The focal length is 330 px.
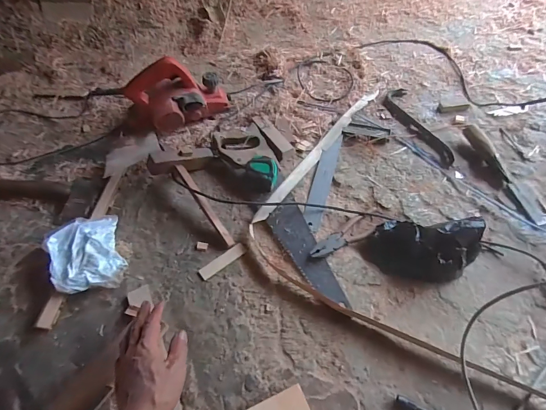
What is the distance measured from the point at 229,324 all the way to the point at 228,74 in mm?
764

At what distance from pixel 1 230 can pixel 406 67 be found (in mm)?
1142

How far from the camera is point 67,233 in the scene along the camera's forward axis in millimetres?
653

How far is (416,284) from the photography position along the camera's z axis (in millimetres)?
619

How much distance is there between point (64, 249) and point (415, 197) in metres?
0.733

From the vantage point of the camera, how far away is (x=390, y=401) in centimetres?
50.0

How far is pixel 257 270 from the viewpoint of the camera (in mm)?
637

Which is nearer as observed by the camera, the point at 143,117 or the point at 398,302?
the point at 398,302

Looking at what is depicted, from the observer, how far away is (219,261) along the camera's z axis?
0.643m

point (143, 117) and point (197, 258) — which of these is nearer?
point (197, 258)

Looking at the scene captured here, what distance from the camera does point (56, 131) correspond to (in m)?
0.892

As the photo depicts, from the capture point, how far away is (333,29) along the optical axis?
1193mm

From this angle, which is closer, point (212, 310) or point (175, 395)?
point (175, 395)

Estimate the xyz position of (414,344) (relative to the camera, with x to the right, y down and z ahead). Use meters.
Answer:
(0.235, 0.231, 0.544)

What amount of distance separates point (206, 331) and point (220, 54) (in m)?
0.893

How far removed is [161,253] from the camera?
0.660 meters

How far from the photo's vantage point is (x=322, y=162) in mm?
803

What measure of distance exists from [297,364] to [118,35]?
3.857 ft

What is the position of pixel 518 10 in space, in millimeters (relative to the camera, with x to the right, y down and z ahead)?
(913, -721, 1216)

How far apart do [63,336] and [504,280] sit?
796 millimetres

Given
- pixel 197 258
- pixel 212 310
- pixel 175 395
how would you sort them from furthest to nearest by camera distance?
pixel 197 258, pixel 212 310, pixel 175 395

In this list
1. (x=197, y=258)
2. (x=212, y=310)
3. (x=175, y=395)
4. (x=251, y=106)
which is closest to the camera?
(x=175, y=395)

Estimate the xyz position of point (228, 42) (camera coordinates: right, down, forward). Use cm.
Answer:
(-15.5, -56.2, 114.8)
